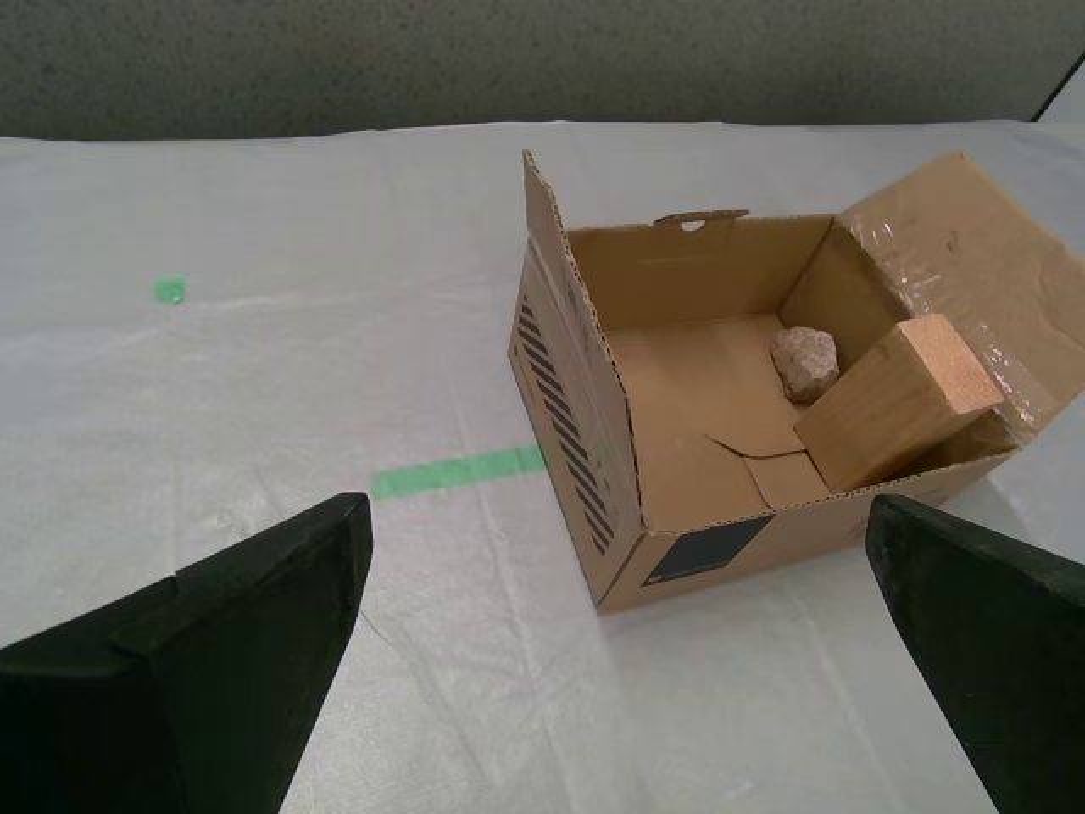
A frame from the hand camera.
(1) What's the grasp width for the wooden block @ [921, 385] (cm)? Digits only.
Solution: 6.4
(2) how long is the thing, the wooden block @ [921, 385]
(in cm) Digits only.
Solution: 12.3
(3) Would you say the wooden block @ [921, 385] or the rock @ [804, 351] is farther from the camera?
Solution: rock
